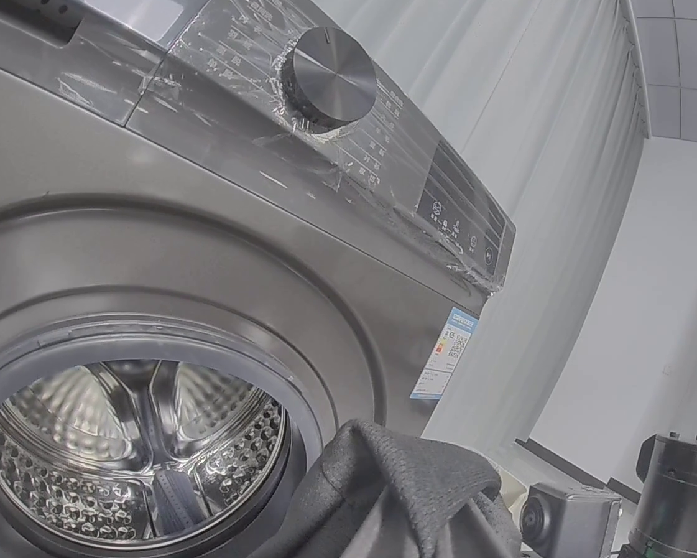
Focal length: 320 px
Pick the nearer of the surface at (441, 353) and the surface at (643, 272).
surface at (441, 353)
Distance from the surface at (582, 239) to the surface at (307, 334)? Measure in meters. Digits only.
1.897
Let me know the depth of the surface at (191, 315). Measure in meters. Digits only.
0.198
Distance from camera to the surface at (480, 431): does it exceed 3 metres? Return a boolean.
False
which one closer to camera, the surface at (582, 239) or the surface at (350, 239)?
surface at (350, 239)
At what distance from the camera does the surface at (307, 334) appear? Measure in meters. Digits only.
0.248
